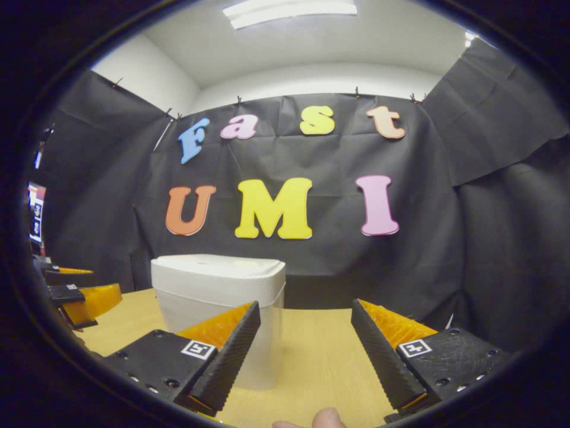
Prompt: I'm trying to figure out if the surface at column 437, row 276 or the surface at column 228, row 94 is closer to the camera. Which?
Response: The surface at column 437, row 276, it seems.

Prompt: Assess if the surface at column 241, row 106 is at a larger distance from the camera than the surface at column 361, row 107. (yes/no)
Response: Yes

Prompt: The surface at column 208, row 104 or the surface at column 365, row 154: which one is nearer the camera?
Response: The surface at column 365, row 154, I think.

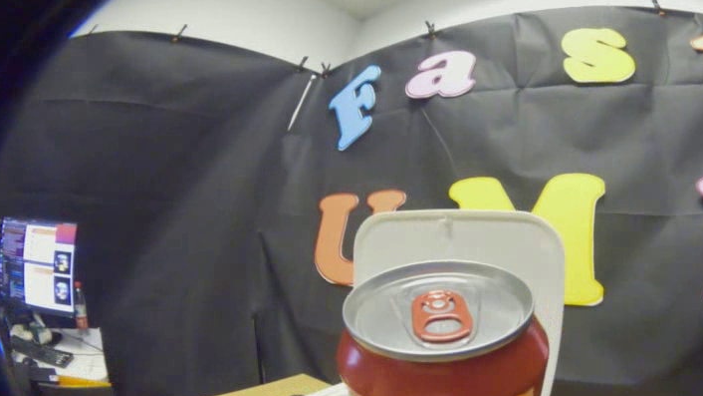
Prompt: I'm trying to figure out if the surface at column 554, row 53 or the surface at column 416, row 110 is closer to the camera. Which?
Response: The surface at column 554, row 53, it seems.

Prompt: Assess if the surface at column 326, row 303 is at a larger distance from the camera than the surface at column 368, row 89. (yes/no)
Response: No

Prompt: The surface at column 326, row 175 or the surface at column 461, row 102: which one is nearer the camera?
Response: The surface at column 461, row 102, I think.

